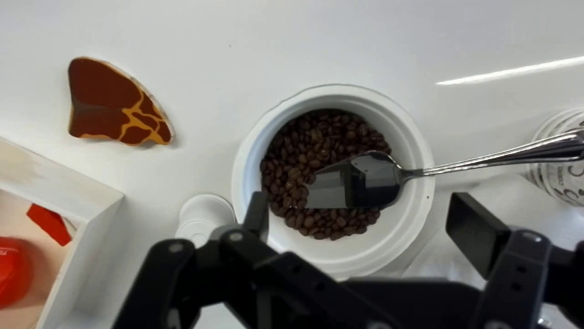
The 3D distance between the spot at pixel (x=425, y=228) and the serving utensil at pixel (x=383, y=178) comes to 9.8 cm.
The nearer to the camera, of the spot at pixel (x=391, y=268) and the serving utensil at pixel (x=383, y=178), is the serving utensil at pixel (x=383, y=178).
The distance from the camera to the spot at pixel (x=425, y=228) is 32.6 cm.
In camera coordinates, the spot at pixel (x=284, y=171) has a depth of 29.6 cm.
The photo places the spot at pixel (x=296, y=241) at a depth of 31.3 cm.
